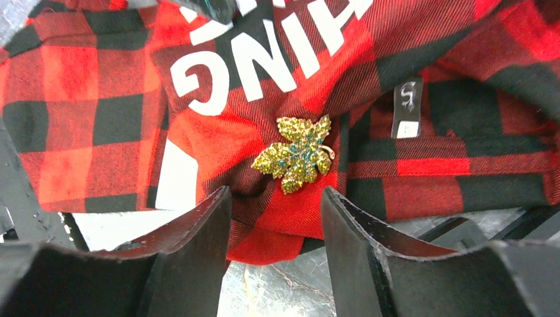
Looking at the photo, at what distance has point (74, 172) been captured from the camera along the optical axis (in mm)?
209

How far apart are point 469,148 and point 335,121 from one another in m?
0.083

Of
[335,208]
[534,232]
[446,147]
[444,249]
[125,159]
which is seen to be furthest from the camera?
[125,159]

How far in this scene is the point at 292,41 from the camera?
138 millimetres

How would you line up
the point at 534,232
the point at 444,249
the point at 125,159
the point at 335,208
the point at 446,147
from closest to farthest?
the point at 444,249 < the point at 335,208 < the point at 534,232 < the point at 446,147 < the point at 125,159

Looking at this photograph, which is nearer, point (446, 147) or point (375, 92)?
point (375, 92)

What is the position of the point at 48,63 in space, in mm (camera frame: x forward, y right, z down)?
(207, -169, -71)

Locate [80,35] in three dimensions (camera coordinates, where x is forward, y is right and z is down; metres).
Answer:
(0.210, -0.147, -0.092)

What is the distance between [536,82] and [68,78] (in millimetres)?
292

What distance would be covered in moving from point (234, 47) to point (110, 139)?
13.0cm

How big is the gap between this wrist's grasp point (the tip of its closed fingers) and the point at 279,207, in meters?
0.009

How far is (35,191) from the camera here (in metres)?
0.209

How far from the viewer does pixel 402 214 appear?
155mm

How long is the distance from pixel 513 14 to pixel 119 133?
26.0cm

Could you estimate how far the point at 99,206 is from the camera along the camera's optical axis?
201 millimetres

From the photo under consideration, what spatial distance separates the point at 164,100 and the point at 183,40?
6.3cm

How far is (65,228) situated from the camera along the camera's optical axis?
20.8cm

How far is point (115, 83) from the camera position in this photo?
21.7 centimetres

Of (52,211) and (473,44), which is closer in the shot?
(473,44)

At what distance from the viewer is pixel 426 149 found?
0.530ft

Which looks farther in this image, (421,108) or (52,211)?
(52,211)

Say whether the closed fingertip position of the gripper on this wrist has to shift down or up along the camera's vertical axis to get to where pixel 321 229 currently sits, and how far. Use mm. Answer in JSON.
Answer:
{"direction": "down", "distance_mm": 19}

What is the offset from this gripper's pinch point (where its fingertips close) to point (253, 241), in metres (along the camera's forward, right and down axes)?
(0.000, -0.011, 0.026)

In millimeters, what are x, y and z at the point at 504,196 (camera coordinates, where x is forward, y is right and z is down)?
(145, 116, 19)

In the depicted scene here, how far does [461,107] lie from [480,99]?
0.011m

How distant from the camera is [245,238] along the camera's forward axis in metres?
0.148

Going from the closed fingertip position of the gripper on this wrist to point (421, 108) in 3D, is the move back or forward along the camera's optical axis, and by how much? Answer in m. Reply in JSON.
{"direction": "forward", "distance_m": 0.021}
